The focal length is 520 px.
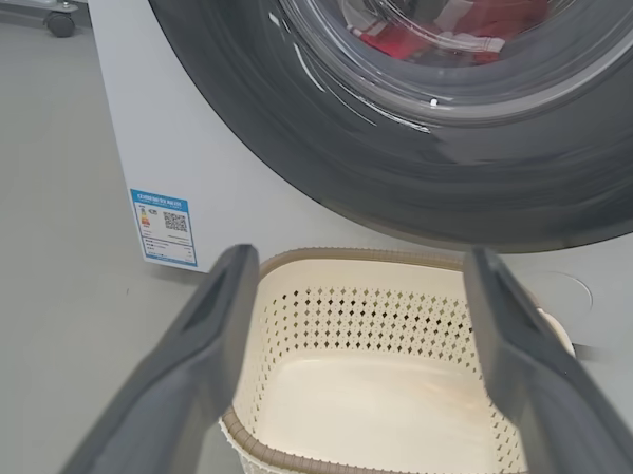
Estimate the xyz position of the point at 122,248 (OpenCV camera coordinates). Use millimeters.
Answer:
(-246, 15, 688)

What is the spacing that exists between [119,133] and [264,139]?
16.8cm

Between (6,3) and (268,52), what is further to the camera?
(6,3)

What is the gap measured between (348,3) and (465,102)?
12.6 centimetres

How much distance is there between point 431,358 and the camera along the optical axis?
55.3cm

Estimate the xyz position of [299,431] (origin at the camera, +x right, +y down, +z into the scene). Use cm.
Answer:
(-1.4, 18.8, 50.7)

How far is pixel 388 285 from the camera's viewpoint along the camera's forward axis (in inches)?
20.12

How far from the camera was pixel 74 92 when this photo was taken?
0.966 metres

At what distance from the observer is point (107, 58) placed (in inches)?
17.58

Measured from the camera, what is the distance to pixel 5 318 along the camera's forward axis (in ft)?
1.994

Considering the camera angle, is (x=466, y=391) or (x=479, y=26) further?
(x=466, y=391)

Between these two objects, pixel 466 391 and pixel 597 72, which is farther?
pixel 466 391

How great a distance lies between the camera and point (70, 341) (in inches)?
23.07

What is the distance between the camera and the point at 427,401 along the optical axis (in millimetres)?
529

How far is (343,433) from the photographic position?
0.505 metres

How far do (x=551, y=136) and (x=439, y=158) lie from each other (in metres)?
0.084

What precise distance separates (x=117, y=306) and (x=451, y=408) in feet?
1.284

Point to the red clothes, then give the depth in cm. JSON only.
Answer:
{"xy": [496, 16], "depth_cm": 39.0}
